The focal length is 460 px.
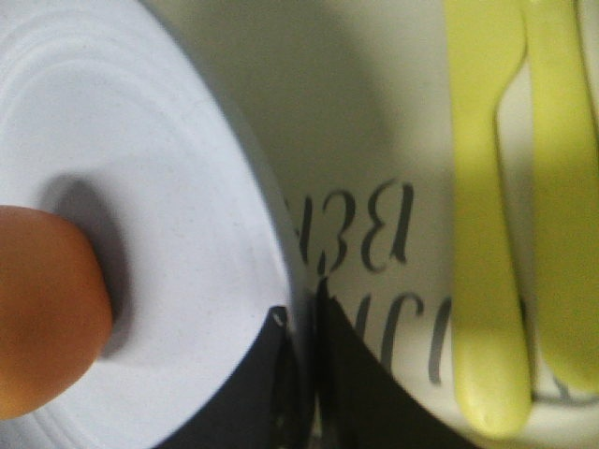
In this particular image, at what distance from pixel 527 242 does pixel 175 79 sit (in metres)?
0.109

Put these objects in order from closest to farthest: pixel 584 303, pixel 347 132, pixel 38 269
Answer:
pixel 584 303 < pixel 38 269 < pixel 347 132

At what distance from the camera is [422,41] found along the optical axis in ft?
0.481

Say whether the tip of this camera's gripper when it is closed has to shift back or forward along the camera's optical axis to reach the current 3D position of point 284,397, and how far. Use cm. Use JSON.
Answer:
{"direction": "back", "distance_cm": 4.1}

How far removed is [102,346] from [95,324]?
0.013 m

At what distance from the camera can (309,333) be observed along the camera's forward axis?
3.84 inches

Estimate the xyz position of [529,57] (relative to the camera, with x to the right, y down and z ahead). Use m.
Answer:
(0.064, -0.043, 0.128)

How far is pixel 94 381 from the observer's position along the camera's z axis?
0.176 metres

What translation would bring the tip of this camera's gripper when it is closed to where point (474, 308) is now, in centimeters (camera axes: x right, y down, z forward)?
(5.0, -0.4, 2.1)

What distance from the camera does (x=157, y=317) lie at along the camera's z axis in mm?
157

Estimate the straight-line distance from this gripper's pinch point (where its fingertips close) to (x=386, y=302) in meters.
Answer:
0.050

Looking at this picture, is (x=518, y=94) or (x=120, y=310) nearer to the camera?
(x=518, y=94)

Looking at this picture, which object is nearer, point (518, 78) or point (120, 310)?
point (518, 78)

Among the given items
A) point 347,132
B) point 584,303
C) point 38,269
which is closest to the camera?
point 584,303

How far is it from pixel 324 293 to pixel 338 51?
87 mm

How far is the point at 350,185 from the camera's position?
6.47 inches

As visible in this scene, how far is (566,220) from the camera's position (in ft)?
0.405

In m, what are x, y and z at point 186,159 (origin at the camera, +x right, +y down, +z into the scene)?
(-0.033, -0.016, 0.138)

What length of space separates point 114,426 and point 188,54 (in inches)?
5.36

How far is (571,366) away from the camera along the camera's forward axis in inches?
4.86

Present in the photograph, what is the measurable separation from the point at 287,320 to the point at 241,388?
2.6cm

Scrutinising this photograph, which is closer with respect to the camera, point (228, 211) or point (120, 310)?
point (228, 211)

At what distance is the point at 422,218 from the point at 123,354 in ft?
0.379

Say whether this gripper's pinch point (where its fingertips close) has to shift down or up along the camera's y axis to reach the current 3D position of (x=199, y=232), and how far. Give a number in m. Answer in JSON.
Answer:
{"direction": "up", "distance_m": 0.026}

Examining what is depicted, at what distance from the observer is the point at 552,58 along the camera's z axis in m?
0.123

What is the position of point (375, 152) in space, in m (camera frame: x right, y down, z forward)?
(0.027, -0.021, 0.158)

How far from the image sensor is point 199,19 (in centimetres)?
19.9
